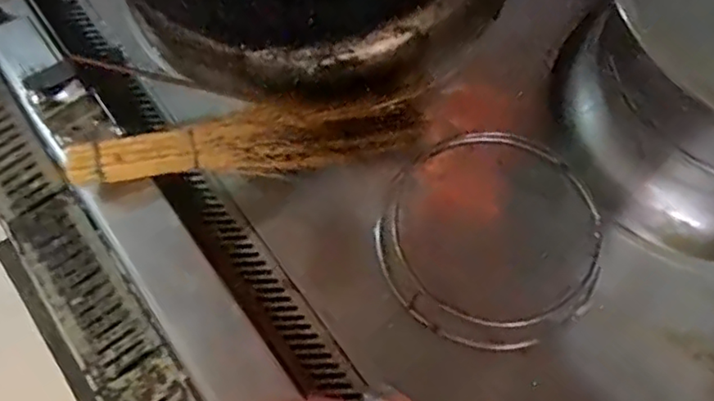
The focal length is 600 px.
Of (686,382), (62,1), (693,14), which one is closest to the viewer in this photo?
(693,14)

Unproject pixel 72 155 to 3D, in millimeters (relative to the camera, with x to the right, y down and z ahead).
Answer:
(-303, -48, 643)

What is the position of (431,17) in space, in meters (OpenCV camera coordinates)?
(0.083, -0.203, 0.670)

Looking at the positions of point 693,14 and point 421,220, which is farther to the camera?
point 421,220

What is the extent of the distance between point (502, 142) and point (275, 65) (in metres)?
0.273

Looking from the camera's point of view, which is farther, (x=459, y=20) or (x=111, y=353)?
(x=111, y=353)

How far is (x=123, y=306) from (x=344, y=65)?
899mm

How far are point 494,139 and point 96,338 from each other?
998mm

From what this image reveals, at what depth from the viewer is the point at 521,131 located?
2.253 feet

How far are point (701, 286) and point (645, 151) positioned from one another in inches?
5.86

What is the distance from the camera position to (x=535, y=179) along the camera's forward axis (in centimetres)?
68.1

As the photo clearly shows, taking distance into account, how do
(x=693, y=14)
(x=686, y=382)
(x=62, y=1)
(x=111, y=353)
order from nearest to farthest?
(x=693, y=14)
(x=686, y=382)
(x=62, y=1)
(x=111, y=353)

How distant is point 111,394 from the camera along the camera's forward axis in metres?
1.284

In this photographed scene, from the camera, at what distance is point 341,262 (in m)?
0.684

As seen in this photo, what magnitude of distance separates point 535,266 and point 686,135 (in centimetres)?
20.3

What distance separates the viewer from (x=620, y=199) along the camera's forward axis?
0.647 meters

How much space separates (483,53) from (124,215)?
17.22 inches

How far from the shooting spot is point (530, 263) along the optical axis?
2.209 ft

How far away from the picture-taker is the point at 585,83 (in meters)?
0.660

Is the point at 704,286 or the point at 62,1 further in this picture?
the point at 62,1

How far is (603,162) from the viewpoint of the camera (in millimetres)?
655

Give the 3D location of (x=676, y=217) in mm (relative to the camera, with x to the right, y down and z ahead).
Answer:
(328, 17, 621)

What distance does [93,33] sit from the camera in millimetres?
847
